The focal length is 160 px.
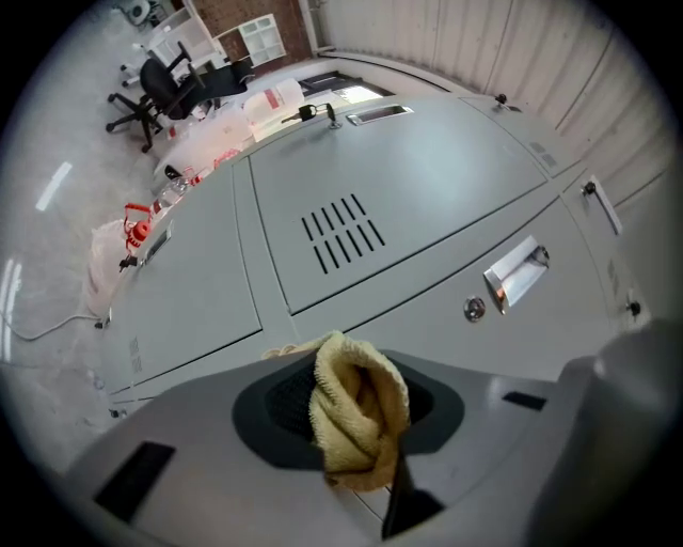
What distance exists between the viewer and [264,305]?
13.7 cm

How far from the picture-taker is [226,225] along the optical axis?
0.167m

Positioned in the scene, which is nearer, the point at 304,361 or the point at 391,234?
the point at 304,361

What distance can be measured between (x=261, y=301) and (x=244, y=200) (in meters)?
0.131

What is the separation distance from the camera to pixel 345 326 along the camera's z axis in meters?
0.124

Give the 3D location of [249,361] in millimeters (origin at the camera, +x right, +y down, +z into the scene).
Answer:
(-87, 83, 125)

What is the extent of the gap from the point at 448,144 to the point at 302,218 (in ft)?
0.707

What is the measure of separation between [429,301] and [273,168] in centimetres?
23.6

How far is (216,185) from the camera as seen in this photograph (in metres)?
0.195

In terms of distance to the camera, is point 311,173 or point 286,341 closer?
point 286,341

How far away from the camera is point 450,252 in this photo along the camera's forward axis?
127 mm

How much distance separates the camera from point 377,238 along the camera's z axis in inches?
5.45

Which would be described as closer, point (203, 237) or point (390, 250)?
point (390, 250)

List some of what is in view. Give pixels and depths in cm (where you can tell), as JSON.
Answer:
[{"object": "bunched cloth", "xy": [356, 412]}, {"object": "handle", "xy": [517, 274]}, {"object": "vented door", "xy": [342, 231], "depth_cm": 14.4}]

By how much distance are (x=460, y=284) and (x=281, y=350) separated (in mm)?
161

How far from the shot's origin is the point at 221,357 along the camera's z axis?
129 millimetres

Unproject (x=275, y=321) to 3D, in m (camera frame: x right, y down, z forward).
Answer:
(-0.059, 0.043, 0.132)

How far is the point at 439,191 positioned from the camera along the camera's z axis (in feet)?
0.468
